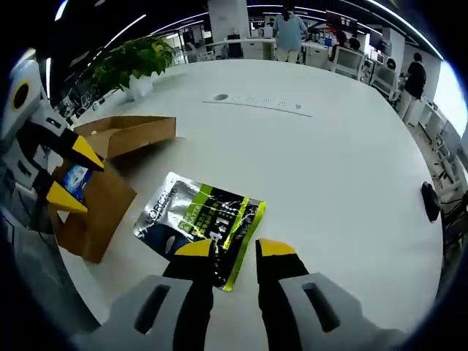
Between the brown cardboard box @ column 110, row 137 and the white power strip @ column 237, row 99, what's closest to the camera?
brown cardboard box
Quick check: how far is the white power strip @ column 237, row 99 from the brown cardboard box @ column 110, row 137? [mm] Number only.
322
